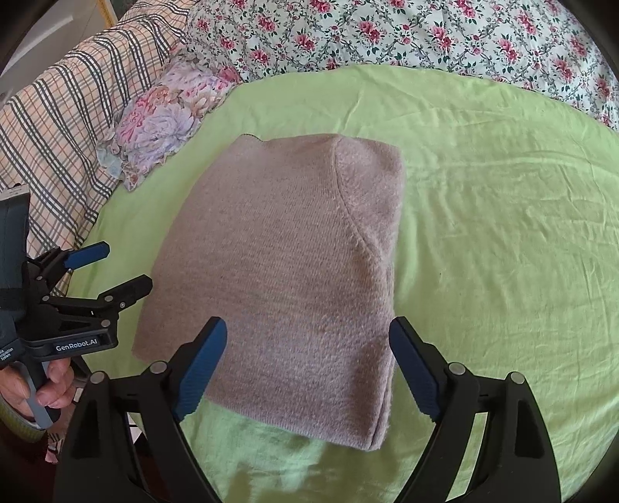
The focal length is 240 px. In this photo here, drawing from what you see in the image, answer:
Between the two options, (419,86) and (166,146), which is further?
(166,146)

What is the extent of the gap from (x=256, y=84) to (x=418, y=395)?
0.669 meters

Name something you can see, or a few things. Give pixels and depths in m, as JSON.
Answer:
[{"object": "folded taupe knit garment", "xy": [293, 263], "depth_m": 0.166}, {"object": "small flowered pillow", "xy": [166, 115], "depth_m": 0.471}]

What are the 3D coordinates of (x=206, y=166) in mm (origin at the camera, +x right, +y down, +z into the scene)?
(-186, -164, 391)

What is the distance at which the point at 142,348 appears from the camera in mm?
176

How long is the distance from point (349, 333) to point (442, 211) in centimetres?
16.8

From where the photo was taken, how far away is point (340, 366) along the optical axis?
5.35 inches

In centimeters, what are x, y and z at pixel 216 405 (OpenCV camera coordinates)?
(-7.5, 12.4, 15.8)

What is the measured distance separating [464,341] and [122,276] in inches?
17.09

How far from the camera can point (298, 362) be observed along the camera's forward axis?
0.462 ft

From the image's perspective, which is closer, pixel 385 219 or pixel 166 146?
pixel 385 219

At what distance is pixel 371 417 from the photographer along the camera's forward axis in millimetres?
113

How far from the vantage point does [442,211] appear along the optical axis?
0.716 ft

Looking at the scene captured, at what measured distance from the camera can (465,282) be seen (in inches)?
6.44

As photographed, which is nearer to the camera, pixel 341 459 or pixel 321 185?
pixel 341 459

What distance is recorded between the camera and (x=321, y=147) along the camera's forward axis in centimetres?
23.6

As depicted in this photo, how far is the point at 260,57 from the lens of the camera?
443mm

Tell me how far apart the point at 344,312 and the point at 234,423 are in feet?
0.417
